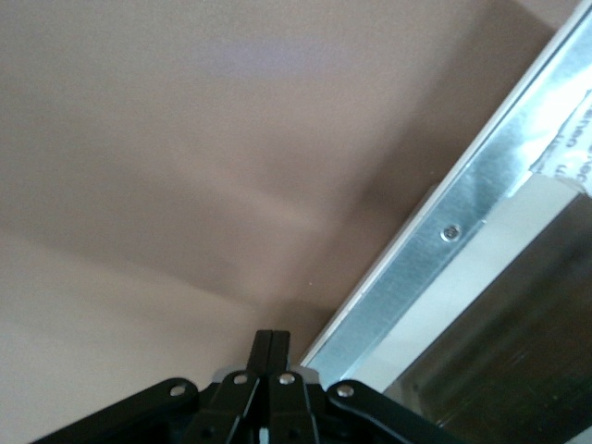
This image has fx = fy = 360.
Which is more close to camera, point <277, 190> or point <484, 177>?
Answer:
Point <484, 177>.
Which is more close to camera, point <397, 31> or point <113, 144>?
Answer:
Point <397, 31>.
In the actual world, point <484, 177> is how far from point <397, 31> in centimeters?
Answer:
Around 7 centimetres, point to point.
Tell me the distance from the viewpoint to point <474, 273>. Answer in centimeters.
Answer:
Estimated at 18 centimetres.
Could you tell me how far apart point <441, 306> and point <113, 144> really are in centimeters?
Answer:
approx 18 centimetres
